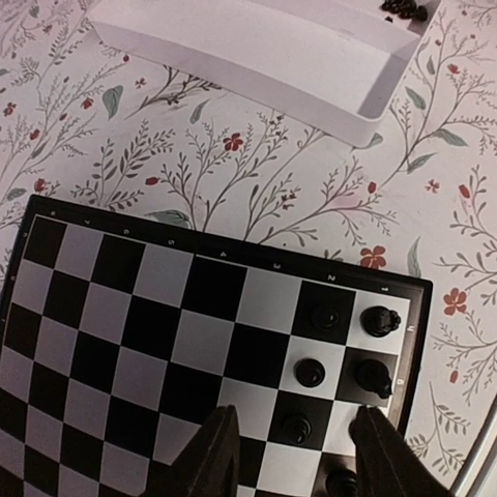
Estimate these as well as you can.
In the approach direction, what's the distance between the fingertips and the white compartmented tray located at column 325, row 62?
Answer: 22.7cm
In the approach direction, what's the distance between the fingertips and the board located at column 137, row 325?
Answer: 8.7cm
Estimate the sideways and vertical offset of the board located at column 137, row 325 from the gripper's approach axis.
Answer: Left: 9.4cm / down: 3.7cm
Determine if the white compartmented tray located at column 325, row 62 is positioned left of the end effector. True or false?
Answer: False
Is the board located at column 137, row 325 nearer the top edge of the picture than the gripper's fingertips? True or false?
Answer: True
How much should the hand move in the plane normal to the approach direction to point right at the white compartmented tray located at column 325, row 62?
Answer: Right: 2.2cm / up: 10.7cm
